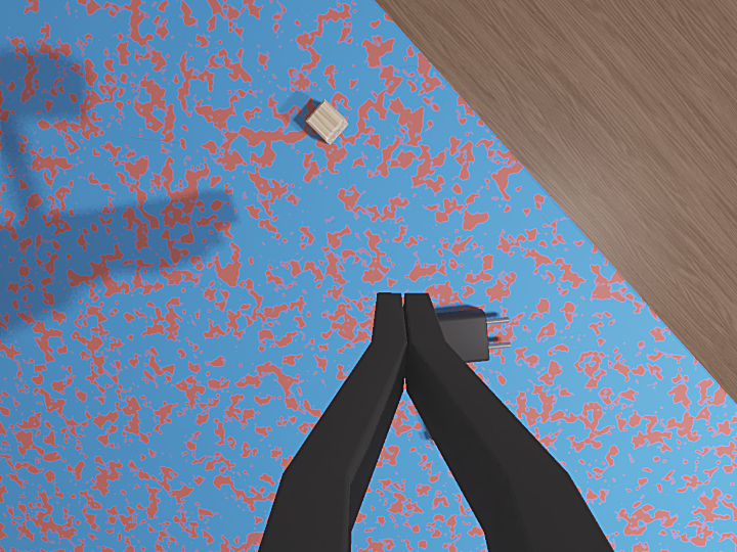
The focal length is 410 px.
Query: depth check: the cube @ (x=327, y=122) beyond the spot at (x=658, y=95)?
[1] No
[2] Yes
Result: 1
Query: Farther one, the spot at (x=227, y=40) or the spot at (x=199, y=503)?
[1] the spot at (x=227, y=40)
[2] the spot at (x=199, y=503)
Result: 2
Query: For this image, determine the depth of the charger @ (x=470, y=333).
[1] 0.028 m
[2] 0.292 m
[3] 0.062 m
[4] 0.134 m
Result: 2
